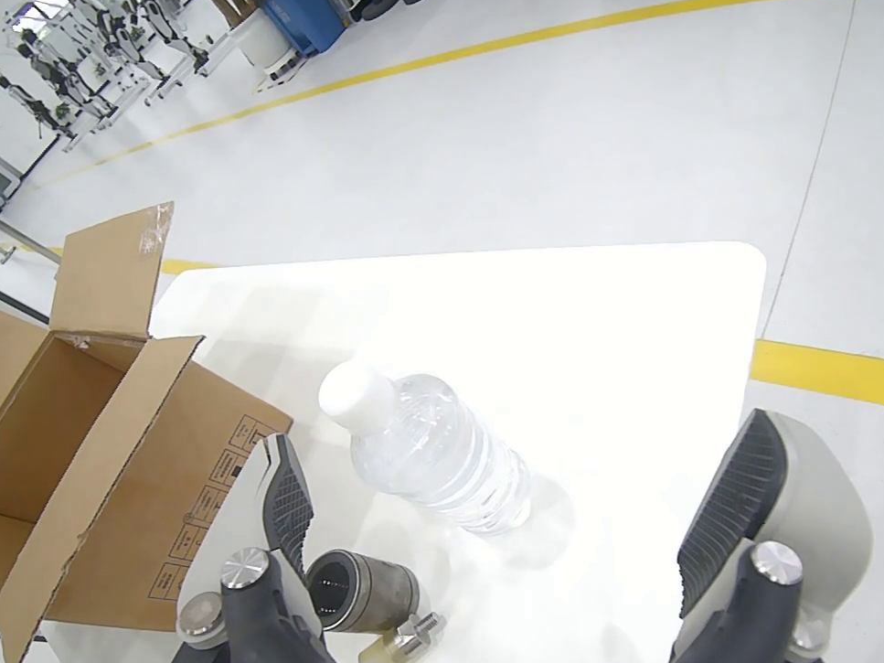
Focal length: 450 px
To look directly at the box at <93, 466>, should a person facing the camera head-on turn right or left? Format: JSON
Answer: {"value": "right"}
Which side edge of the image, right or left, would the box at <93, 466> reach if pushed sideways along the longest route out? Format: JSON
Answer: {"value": "right"}
